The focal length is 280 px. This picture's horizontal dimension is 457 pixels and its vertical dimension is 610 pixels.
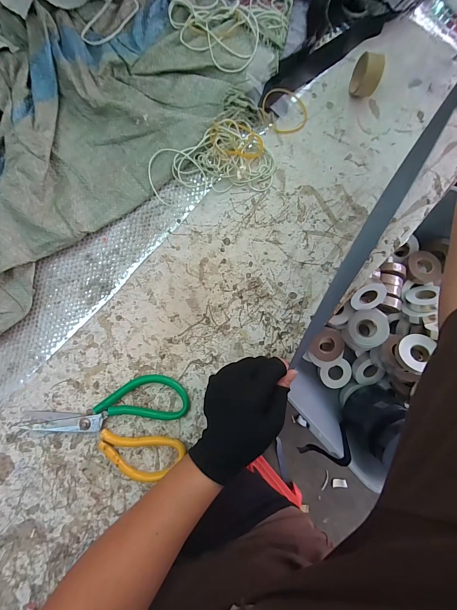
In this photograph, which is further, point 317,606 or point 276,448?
point 276,448

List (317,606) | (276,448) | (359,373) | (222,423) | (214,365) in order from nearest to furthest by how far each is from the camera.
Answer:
(317,606), (222,423), (214,365), (359,373), (276,448)

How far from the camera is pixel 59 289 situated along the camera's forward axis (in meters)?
0.346

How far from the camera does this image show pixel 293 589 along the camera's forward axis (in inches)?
8.89

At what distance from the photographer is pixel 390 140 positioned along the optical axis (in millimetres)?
370

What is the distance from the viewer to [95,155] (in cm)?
35.0

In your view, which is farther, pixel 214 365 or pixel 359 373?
pixel 359 373

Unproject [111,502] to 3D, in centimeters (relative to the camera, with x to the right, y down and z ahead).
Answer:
(-13.8, 23.3, 32.8)

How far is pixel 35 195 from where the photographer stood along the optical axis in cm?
32.8

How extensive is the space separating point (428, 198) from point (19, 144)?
19.84 inches

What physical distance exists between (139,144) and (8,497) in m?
0.456

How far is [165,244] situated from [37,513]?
1.165 ft

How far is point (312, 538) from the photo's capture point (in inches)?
16.98

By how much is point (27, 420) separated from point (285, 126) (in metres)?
0.492

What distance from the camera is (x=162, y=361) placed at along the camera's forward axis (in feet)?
1.124

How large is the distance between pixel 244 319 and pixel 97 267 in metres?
0.198

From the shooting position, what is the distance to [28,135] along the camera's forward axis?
319 millimetres

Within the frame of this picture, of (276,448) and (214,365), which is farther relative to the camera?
(276,448)

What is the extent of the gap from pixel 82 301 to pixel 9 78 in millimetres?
282

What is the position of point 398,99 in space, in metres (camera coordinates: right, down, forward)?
(0.229, -0.276, 0.373)

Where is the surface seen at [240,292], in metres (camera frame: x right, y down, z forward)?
(0.016, -0.016, 0.350)

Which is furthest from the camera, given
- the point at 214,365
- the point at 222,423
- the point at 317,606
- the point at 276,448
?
the point at 276,448

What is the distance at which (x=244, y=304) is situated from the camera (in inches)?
13.73
